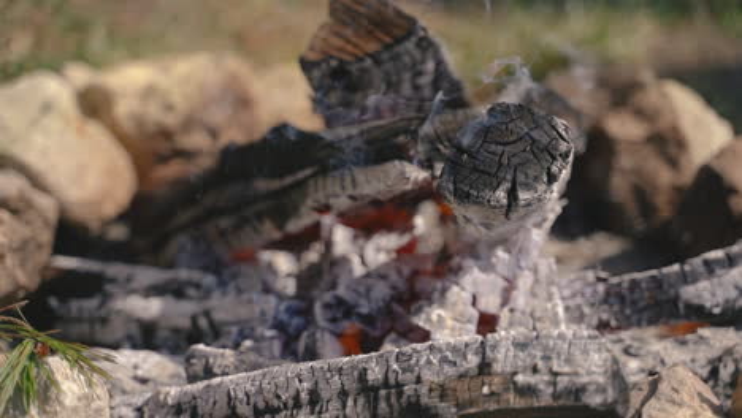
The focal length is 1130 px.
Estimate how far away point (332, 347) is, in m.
0.847
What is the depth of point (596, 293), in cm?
89.0
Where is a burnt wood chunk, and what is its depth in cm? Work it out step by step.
Pixel: (506, 168)
Edges: (457, 214), (558, 119)
Size in pixels = √((558 - 457)² + (214 - 119)²) = 139 px
Physical size ≈ 9.3 cm
Distance = focal length × physical size / size in pixels = 1130 × 9.3 / 139 = 75.6 cm
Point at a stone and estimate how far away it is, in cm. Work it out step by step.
Pixel: (173, 110)
Edges: (81, 106), (257, 111)
Size in pixels = √((257 - 81)² + (111 - 106)²) = 176 px
Physical size ≈ 18.4 cm
Distance = focal length × physical size / size in pixels = 1130 × 18.4 / 176 = 118.1 cm
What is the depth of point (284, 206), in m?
0.915
